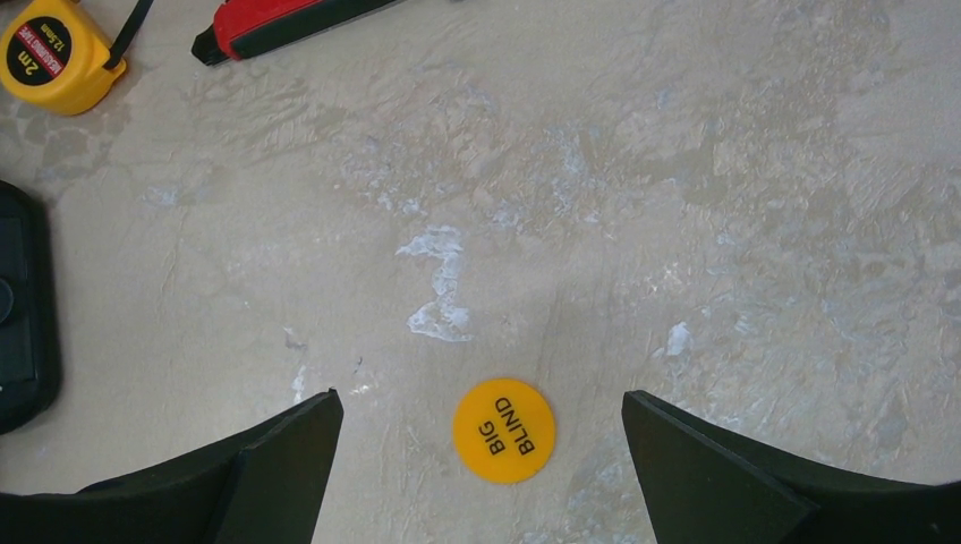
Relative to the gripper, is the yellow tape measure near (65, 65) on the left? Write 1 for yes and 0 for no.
1
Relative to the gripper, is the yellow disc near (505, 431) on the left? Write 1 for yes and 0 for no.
0
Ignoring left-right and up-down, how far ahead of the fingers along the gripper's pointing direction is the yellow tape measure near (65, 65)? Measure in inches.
7.5 inches
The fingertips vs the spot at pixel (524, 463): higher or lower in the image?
higher
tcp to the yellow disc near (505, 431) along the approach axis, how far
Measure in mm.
40 millimetres
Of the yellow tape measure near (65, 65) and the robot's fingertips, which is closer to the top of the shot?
the yellow tape measure near (65, 65)
